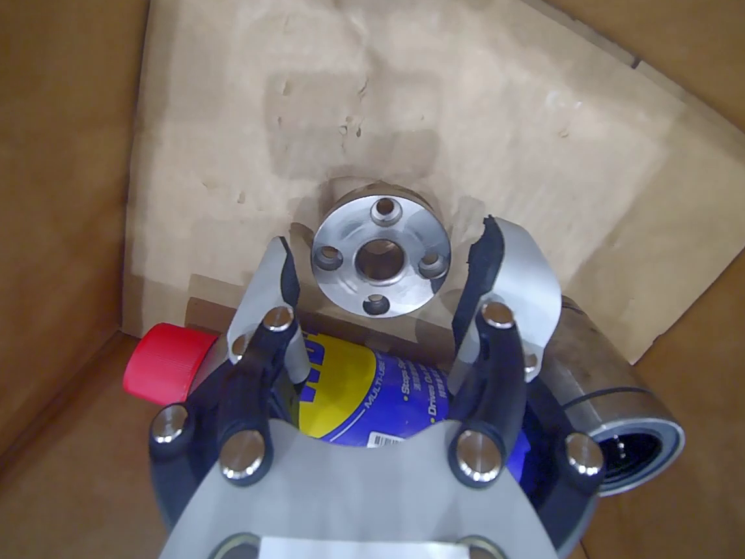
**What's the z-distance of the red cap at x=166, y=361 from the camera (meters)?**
0.124 meters

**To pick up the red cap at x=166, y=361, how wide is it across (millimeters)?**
27 millimeters

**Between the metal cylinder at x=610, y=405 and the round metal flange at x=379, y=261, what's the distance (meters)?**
0.096 meters

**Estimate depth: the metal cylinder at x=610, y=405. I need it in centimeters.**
9.7 centimeters

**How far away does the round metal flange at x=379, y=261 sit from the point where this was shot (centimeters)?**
13.0 centimeters

